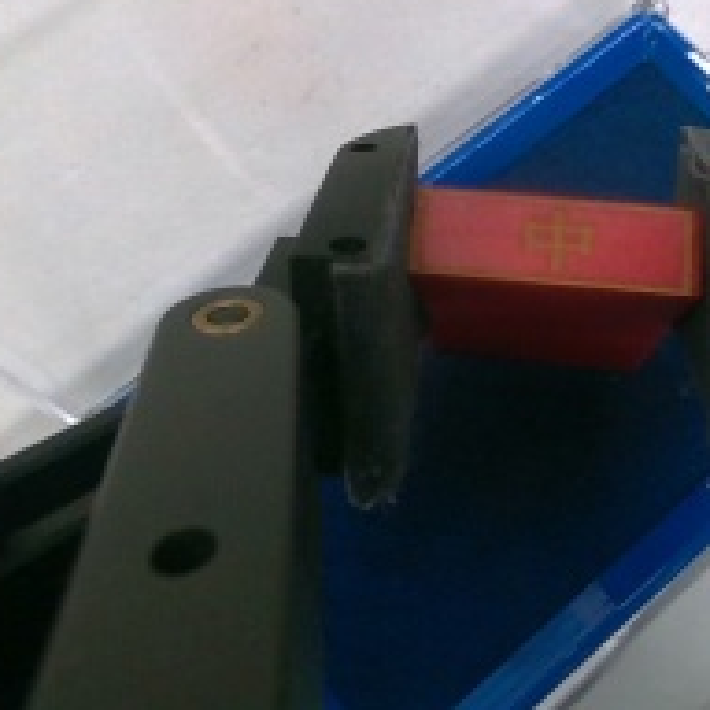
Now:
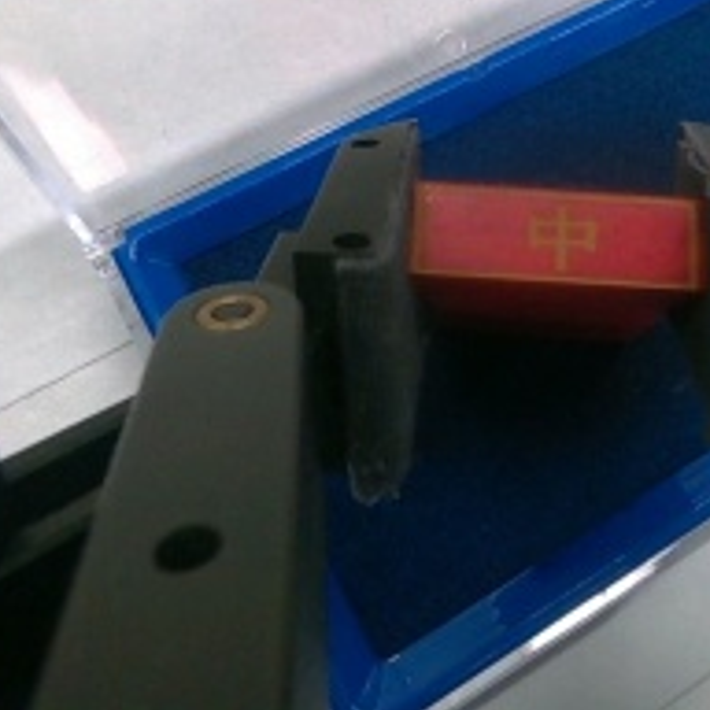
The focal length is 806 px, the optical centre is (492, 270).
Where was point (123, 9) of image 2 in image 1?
[78, 186]
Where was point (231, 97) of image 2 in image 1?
[186, 253]
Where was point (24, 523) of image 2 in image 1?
on the gripper
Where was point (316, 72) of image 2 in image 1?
[259, 215]
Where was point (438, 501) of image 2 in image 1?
[417, 612]
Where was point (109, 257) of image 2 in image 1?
hidden
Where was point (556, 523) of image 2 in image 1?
[525, 616]
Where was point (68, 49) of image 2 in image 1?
[34, 234]
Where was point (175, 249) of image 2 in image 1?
hidden
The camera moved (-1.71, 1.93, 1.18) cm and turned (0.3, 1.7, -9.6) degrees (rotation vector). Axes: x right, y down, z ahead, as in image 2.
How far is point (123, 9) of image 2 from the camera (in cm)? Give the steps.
In image 1: (78, 186)
Lens distortion: small
Without the rotation = (78, 186) rotated by (-0.3, -1.7, 9.6) degrees = (68, 118)
Shift in y = 118 - 9 = 109 px
Pixels from centre = 118 - 270 = -152 px
Depth = (focal length · move down - pixels from centre · move ahead) / shift = (806 · 1.93 - (-152) · 1.18) / 109 = (1555.58 - (-179.36)) / 109 = 1734.94 / 109 = 15.9 cm
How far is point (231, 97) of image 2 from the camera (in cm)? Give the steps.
In image 1: (186, 253)
Lens distortion: small
Without the rotation = (186, 253) rotated by (-0.3, -1.7, 9.6) degrees = (165, 204)
Shift in y = 204 - 97 = 107 px
Pixels from centre = 204 - 270 = -66 px
Depth = (focal length · move down - pixels from centre · move ahead) / shift = (806 · 1.93 - (-66) · 1.18) / 107 = (1555.58 - (-77.88)) / 107 = 1633.46 / 107 = 15.3 cm
